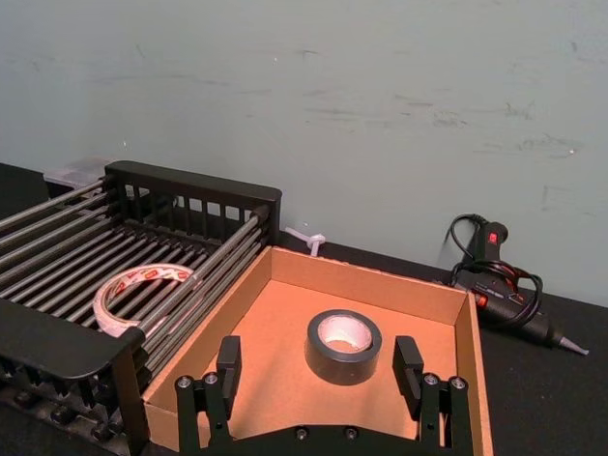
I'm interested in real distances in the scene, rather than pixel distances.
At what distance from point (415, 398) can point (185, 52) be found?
0.461 metres

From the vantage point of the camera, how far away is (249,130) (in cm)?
47.5

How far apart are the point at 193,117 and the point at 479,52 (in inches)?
13.39

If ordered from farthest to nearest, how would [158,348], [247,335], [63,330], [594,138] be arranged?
[594,138], [247,335], [158,348], [63,330]

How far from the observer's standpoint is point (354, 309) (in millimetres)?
368

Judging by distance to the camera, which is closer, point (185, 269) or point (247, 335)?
point (247, 335)

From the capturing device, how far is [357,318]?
31.6 cm

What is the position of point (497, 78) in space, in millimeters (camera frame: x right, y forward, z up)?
(184, 360, 142)

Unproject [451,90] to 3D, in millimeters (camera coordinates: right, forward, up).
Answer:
(147, 377, 137)

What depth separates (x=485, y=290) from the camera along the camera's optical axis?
0.350 meters

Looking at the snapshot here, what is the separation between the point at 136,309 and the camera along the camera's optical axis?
1.128 feet

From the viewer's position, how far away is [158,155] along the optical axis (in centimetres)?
54.4

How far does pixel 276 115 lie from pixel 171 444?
1.153 feet

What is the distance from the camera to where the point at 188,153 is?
524 millimetres

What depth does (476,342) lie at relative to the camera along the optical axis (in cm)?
28.3

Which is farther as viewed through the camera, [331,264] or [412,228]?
[412,228]

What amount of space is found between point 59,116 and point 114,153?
0.108 meters
